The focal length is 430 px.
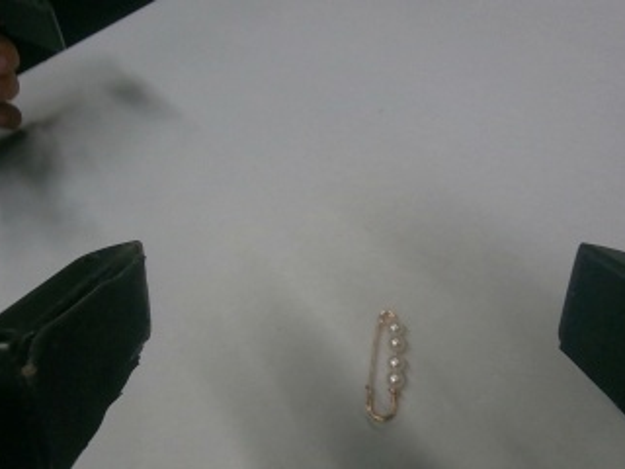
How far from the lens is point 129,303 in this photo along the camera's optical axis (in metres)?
0.079

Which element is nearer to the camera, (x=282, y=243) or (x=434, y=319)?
(x=434, y=319)

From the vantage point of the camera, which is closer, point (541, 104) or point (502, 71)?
point (541, 104)

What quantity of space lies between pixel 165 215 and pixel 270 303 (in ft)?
0.281

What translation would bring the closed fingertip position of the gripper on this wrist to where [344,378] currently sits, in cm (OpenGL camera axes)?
(0.3, -4.3, -3.5)

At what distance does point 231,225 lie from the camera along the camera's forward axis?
20.5cm

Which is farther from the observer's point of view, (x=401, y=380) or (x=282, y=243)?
(x=282, y=243)

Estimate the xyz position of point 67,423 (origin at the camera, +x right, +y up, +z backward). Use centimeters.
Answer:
(-3.6, -2.8, -6.1)

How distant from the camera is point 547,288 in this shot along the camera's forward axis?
0.148 m

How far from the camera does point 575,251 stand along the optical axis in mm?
154

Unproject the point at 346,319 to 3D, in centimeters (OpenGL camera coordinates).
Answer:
(1.3, -3.2, -16.1)

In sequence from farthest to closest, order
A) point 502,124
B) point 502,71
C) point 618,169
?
point 502,71 > point 502,124 > point 618,169

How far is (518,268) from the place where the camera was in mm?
155

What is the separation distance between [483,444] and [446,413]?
13 millimetres

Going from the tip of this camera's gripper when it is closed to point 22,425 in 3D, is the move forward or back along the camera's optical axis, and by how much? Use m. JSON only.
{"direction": "back", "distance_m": 0.056}

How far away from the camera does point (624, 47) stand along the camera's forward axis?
20.9 cm

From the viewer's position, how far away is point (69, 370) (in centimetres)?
6.3

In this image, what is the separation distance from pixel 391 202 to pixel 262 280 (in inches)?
2.60

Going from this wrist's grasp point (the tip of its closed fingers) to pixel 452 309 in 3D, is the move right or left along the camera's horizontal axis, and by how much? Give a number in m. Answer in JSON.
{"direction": "right", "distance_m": 0.042}

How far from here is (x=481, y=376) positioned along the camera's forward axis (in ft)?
0.449

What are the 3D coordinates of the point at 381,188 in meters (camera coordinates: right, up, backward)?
(0.032, 0.021, -0.195)

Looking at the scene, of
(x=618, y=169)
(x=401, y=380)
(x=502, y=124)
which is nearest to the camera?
(x=401, y=380)

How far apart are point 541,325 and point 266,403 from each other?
0.320ft

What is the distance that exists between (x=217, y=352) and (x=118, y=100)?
9.05 inches

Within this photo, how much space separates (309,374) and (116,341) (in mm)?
90

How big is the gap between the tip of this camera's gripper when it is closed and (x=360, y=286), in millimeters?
58

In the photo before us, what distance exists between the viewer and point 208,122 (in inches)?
10.35
